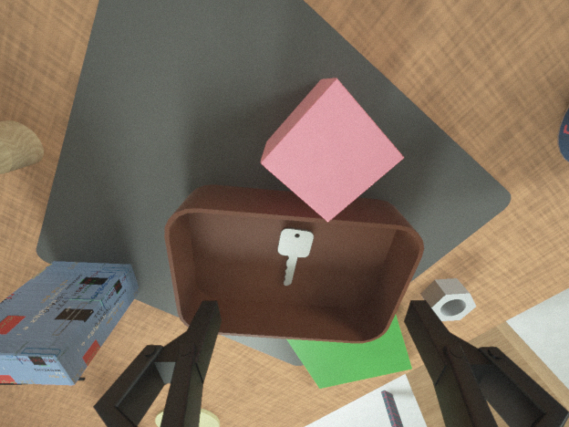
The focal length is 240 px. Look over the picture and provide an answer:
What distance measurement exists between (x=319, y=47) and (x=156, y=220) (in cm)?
15.7

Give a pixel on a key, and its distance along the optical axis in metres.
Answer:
(294, 247), 0.184 metres

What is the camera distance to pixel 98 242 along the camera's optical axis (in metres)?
0.189

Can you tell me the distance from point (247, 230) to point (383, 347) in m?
0.186

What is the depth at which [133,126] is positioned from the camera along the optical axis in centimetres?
14.8

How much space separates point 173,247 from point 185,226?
0.071 feet

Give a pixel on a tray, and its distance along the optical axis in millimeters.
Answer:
(325, 282), 205 millimeters

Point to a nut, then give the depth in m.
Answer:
(446, 293), 0.194 m

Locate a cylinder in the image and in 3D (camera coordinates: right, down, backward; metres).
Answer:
[14,147], at (-0.156, -0.038, -0.138)

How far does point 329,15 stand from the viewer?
123 millimetres

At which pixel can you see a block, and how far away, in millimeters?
(329,150), 108 millimeters

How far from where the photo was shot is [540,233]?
185 mm

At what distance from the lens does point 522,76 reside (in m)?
0.136

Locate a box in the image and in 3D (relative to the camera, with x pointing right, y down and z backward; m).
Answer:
[58, 321], at (-0.142, 0.068, -0.150)

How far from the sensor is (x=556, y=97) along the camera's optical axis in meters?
0.141

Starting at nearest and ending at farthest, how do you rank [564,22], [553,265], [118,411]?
[118,411] < [564,22] < [553,265]

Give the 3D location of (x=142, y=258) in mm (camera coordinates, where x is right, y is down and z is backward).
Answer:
(-117, 37, -197)

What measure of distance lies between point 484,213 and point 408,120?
0.095 m

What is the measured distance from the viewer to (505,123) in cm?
14.8

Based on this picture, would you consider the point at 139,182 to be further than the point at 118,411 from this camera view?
Yes

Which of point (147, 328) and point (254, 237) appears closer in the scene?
point (254, 237)

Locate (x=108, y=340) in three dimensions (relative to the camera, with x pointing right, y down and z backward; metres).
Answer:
(-0.183, 0.133, -0.249)

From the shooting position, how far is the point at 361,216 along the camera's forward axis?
145mm
